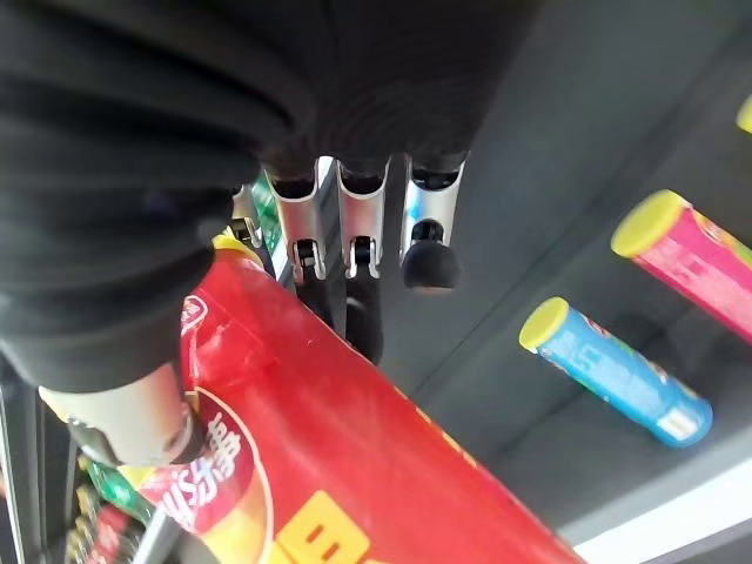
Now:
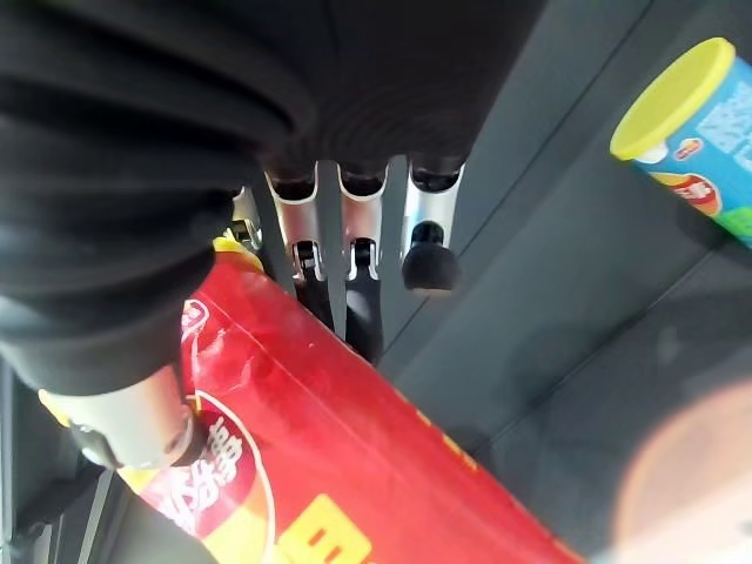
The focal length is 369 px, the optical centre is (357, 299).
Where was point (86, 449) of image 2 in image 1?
on the gripper
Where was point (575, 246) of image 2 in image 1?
hidden
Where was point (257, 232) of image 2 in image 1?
on the gripper
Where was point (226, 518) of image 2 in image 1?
moved
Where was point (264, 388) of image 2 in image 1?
moved
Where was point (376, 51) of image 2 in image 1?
on the gripper
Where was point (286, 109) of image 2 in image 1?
on the gripper
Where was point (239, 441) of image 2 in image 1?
moved
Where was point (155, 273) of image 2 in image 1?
on the gripper
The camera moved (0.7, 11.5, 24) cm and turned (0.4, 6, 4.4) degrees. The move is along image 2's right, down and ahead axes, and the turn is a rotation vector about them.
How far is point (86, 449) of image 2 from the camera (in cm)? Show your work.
Same point in image 1: it moves with the camera, so can't triangulate
Estimated depth ≈ 7.8 cm
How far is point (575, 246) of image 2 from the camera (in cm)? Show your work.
Same point in image 1: hidden, so can't triangulate
Estimated depth ≈ 42.6 cm
